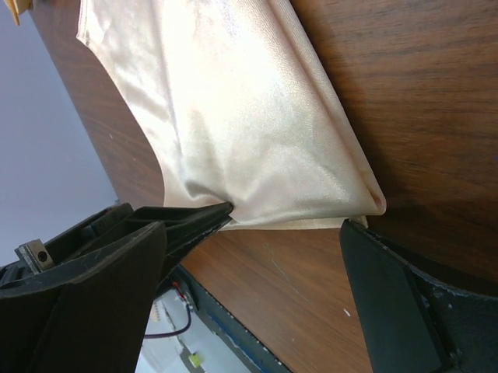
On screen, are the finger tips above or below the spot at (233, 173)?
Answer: below
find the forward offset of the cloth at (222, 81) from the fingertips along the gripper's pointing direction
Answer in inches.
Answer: 3.1
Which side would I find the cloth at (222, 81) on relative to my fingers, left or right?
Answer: left
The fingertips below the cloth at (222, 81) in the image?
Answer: yes
